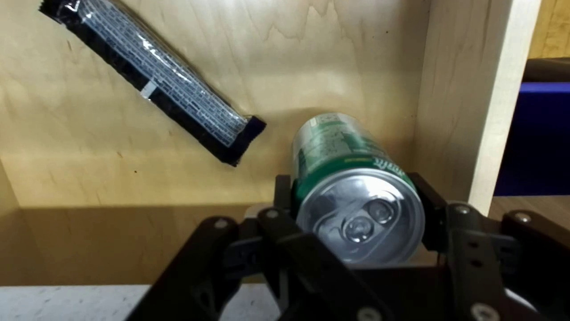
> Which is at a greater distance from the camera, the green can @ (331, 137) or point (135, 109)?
Point (135, 109).
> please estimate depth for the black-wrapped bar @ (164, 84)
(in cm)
22.0 cm.
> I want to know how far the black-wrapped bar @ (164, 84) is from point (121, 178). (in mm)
102 mm.
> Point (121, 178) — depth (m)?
0.273 m.
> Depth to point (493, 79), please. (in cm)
15.3 cm.
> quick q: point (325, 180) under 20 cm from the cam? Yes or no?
Yes.
